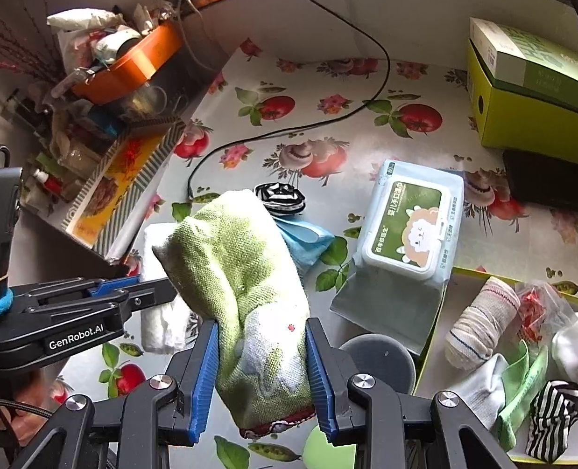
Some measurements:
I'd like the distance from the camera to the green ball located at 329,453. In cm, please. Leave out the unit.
16.8
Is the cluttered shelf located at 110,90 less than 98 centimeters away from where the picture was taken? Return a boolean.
true
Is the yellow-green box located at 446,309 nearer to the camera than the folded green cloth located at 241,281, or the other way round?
folded green cloth
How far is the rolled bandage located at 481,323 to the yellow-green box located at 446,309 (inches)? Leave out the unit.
1.9
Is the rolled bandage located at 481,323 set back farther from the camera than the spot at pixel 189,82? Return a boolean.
false
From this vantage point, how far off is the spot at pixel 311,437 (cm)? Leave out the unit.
17.9
